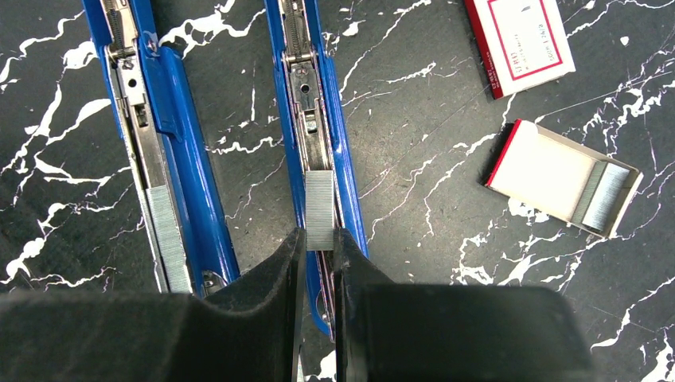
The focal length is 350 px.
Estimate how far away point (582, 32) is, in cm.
18.3
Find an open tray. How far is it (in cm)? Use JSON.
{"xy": [545, 169], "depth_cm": 18.6}
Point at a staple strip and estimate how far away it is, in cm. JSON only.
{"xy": [320, 208], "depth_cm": 14.8}
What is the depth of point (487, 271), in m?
0.193
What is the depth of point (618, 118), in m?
0.187
